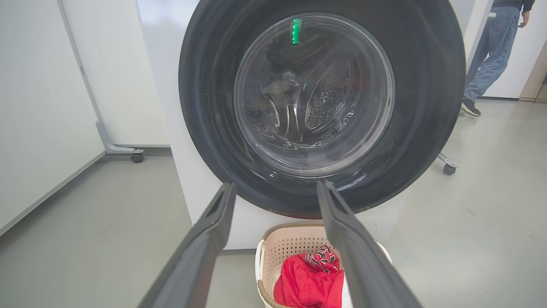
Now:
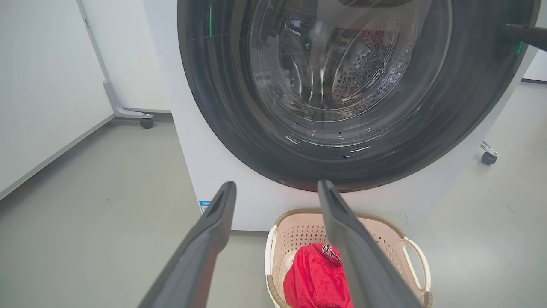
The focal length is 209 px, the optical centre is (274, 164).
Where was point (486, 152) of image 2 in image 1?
[446, 164]
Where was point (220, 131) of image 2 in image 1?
[213, 162]
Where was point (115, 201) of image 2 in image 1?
[111, 232]
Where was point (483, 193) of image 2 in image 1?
[446, 201]
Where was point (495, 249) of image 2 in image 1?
[459, 248]
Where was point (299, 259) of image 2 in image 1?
[286, 268]
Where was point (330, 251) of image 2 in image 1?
[312, 259]
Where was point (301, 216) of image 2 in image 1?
[287, 230]
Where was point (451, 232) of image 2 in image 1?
[419, 236]
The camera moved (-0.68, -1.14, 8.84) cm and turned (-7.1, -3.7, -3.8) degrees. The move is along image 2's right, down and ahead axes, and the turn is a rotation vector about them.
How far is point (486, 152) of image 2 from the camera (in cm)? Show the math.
In image 1: (446, 164)
Lens distortion: too large to triangulate
Estimated depth ≈ 95.6 cm
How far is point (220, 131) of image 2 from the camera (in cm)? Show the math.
In image 1: (213, 162)
Lens distortion: small
With the camera's turn undone = (213, 162) rotated by (7.1, 3.7, 3.8) degrees = (228, 133)
Parallax in x = 228 - 220 = 8 px, too small to triangulate
Estimated depth ≈ 37.5 cm
